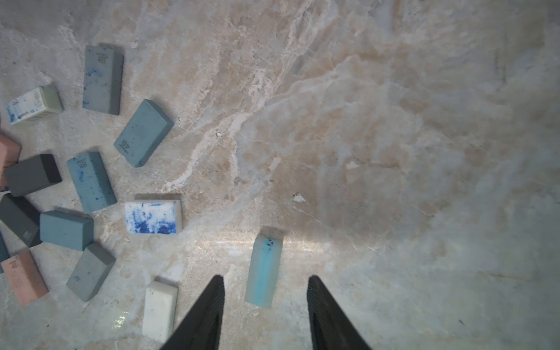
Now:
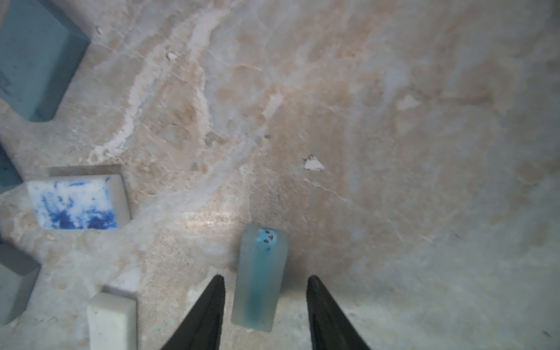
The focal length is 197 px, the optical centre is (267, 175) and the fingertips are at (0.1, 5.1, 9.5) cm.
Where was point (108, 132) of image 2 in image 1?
[176, 174]
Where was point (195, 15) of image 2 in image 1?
[233, 114]
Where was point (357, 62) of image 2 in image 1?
[322, 142]
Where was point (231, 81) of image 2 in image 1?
[251, 149]
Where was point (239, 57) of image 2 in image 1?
[257, 137]
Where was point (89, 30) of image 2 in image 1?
[174, 119]
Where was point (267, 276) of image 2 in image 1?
[269, 268]
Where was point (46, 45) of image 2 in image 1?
[153, 128]
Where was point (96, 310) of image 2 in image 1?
[152, 291]
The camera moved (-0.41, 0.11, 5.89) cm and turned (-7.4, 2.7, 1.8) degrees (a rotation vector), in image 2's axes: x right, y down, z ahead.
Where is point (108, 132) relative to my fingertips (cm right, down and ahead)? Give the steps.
In image 1: (176, 174)
Lens distortion: small
With the camera's turn undone = (176, 174) rotated by (7.4, -2.7, -1.8) degrees = (163, 151)
Disparity in x = 163 - 108 = 55 px
Pixels from centre = 163 - 267 = -104 px
Depth = (focal length · move right - pixels from centre · move ahead) / disparity = (197 · (-0.41) - (-104) · 5.89) / 55 = (-80.77 - (-612.56)) / 55 = 531.79 / 55 = 9.7 cm
Right of the camera = (x - centre x) · depth / focal length = (108 - 267) · 9.7 / 197 = -7.8 cm
Down from the camera = (y - centre y) · depth / focal length = (132 - 175) · 9.7 / 197 = -2.1 cm
From the fingertips = (right, down, depth) - fingertips = (-7.8, -2.1, 9.7) - (0.1, 5.1, 9.5) = (-7.9, -7.2, 0.2) cm
Between the fingers? no
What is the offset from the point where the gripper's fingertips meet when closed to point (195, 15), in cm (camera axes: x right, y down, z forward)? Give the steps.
In image 1: (233, 114)
Lens distortion: small
With the camera's turn undone = (233, 114) rotated by (7.4, -2.7, -1.8) degrees = (219, 85)
Disparity in y = 85 - 15 = 70 px
Pixels from centre = 85 - 175 = -90 px
Depth = (focal length · move down - pixels from centre · move ahead) / disparity = (197 · 0.11 - (-90) · 5.89) / 70 = (21.67 - (-530.1)) / 70 = 551.77 / 70 = 7.9 cm
Right of the camera ≈ -2.9 cm
Down from the camera ≈ -6.0 cm
From the fingertips = (right, down, depth) - fingertips = (-2.9, -6.0, 7.9) - (0.1, 5.1, 9.5) = (-3.0, -11.1, -1.6) cm
Between the fingers? no
